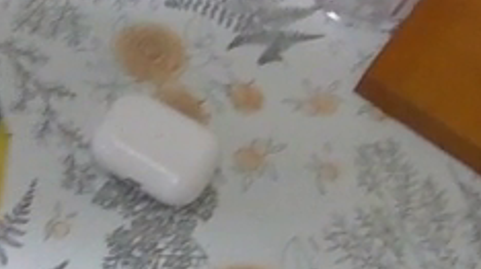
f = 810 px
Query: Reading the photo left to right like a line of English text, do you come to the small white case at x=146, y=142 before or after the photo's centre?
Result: before
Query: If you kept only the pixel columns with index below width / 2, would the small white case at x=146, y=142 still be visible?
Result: yes
